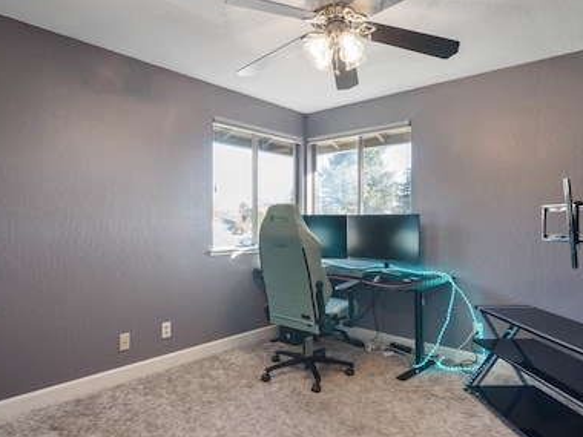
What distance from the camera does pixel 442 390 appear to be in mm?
2579

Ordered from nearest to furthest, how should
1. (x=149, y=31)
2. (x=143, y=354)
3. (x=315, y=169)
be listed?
(x=149, y=31) < (x=143, y=354) < (x=315, y=169)

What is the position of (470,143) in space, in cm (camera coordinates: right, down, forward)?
(150, -63, 308)

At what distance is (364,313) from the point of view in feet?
12.1

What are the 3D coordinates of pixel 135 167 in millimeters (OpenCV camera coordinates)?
(-1175, -384, 2862)

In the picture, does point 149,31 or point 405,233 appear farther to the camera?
point 405,233

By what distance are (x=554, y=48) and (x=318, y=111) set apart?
2.20 m

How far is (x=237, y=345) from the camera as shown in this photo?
3473 millimetres

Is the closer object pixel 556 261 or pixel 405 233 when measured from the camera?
pixel 556 261

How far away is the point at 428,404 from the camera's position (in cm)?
239

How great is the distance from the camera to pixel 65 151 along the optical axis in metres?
2.52

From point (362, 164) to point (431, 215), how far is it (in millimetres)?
929

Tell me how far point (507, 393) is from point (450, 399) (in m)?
0.39

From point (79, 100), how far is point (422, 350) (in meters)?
3.13

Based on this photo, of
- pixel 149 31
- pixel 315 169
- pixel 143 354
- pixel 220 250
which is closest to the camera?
pixel 149 31

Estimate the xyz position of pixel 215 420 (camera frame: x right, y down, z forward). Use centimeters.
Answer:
(-44, 119, 222)

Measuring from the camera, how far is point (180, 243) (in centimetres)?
313

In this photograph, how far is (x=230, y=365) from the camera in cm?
304

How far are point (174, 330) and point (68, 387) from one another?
0.79 metres

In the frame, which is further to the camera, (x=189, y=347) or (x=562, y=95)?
(x=189, y=347)

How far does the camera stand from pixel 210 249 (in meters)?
3.35

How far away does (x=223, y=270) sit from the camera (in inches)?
135

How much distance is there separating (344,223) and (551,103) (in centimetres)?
188
